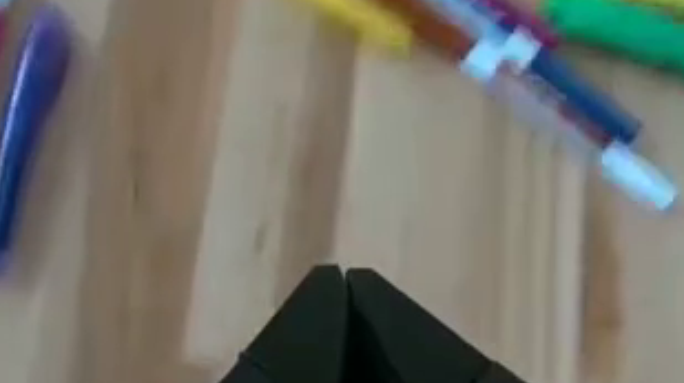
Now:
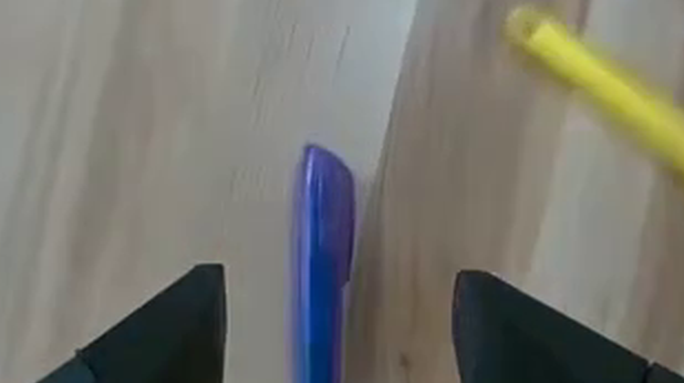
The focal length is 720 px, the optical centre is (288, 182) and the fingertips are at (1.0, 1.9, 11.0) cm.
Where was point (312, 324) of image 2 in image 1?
[16, 119]
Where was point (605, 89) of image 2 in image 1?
out of view
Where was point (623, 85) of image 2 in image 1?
out of view
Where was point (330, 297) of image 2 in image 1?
[43, 104]
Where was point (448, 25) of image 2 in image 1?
out of view
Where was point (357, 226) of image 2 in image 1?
[76, 63]
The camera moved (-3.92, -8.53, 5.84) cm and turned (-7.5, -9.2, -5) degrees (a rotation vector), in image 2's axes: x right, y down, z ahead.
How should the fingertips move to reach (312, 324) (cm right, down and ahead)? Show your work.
Match in image 1: (16, 119)
Lens distortion: small
Corrected for the turn = (16, 119) rotated by (7.5, 9.2, 5) degrees = (148, 9)
Disparity in y = 9 − 324 = -315 px
Pixels from centre = 9 − 182 = -173 px
Depth = (focal length × move down − pixels from centre × move ahead) ÷ disparity = (720 × (-8.53) − (-173) × 5.84) ÷ (-315) = (-6141.6 − (-1010.32)) ÷ (-315) = -5131.28 ÷ (-315) = 16.3 cm
Right of the camera = (x − centre x) × depth ÷ focal length = (312 − 288) × 16.3 ÷ 720 = 0.5 cm
Down from the camera = (y − centre y) × depth ÷ focal length = (324 − 182) × 16.3 ÷ 720 = 3.2 cm
Offset = (right, down, depth) − fingertips = (0.5, 3.2, 16.3) − (1.0, 1.9, 11.0) = (-0.5, 1.3, 5.3) cm
If I closed now, would that point be between the fingertips? no
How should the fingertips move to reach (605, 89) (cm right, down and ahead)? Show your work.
Match in image 1: out of view, so can't triangulate
Estimated depth ≈ 17.7 cm
Right of the camera = (x − centre x) × depth ÷ focal length = (605 − 288) × 17.7 ÷ 720 = 7.8 cm
Down from the camera = (y − centre y) × depth ÷ focal length = (89 − 182) × 17.7 ÷ 720 = -2.3 cm
Offset = (right, down, depth) − fingertips = (7.8, -2.3, 17.7) − (1.0, 1.9, 11.0) = (6.8, -4.2, 6.7) cm
If I closed now, would that point be between the fingertips? no
